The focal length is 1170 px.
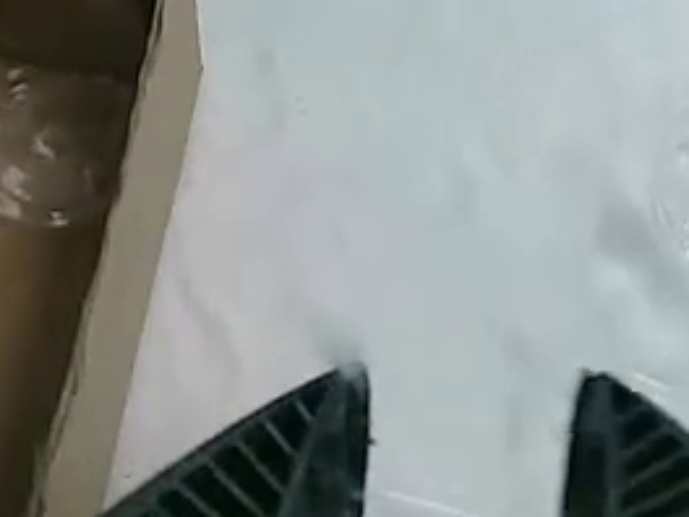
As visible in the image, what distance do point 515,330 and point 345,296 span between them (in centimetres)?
3.5

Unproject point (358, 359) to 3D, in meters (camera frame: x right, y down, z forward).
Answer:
(0.003, 0.019, 0.229)

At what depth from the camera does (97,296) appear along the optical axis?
19.2 centimetres

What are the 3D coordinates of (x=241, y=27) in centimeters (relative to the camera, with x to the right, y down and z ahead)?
(-2.4, -5.4, 27.8)

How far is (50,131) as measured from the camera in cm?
25.5

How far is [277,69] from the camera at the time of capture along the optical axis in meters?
0.270

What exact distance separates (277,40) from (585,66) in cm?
7.2

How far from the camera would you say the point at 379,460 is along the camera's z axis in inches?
8.71

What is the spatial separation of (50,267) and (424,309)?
0.075 metres

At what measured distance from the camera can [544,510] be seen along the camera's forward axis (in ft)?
0.716

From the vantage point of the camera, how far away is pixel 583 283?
9.38 inches

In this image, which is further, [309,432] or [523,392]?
[523,392]

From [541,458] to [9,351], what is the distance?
4.06 inches

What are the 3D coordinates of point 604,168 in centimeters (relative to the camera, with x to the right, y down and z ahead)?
(5.7, -2.0, 25.4)

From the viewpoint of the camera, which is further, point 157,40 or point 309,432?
point 157,40

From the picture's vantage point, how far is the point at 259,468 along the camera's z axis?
0.388ft

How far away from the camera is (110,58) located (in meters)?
0.256

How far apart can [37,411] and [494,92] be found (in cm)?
11.9

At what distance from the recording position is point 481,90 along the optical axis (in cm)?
26.6

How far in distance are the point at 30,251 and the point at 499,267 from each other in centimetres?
9.5
